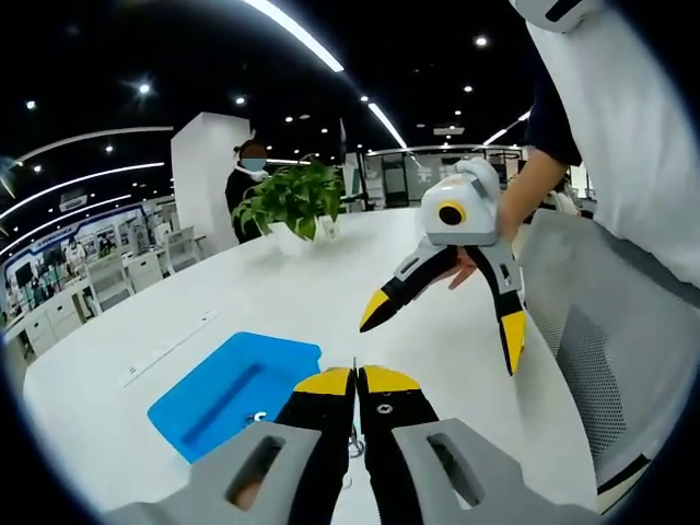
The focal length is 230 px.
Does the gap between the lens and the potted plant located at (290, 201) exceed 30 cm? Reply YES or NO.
YES
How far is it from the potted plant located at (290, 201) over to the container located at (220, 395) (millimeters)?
591 mm
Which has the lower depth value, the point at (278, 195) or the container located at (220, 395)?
the container located at (220, 395)
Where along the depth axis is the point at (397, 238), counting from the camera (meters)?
0.826 m
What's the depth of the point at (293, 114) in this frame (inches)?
140.7 in
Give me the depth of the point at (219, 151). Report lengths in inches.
103.6 in
